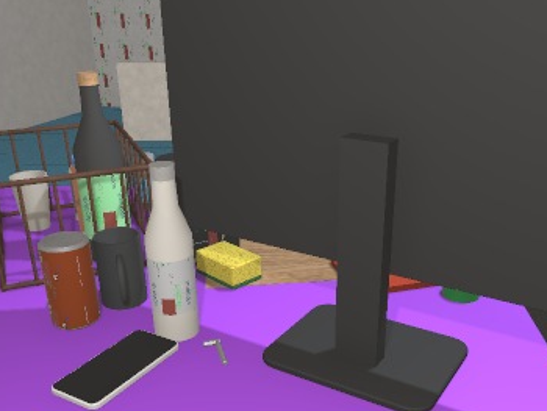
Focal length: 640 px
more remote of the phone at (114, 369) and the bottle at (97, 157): the bottle
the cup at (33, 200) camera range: 118.7 centimetres
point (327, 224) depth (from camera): 76.1 centimetres
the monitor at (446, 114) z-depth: 64.6 centimetres
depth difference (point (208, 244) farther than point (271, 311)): 14.7 centimetres
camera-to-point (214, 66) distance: 78.3 centimetres
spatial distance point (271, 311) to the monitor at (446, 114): 39.3 centimetres
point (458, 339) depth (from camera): 80.4 centimetres
